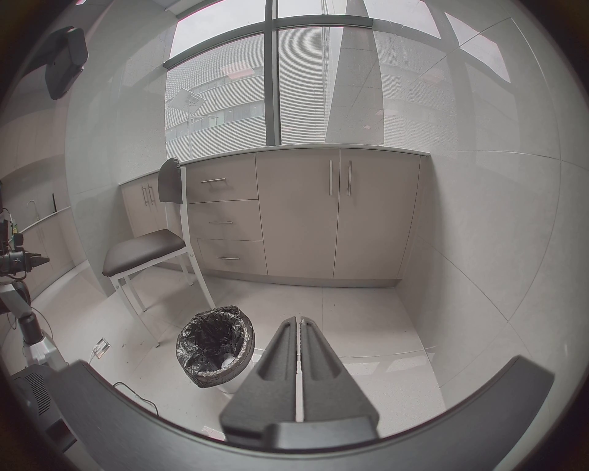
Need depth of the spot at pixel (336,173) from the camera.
roughly 64.6 centimetres
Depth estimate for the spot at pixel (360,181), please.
roughly 64.0 centimetres
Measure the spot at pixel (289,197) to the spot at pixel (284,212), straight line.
roughly 7.3 centimetres
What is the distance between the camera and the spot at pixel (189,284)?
roughly 97.5 centimetres
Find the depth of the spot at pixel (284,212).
roughly 75.1 centimetres
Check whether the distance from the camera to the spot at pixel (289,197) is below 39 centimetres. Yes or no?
no
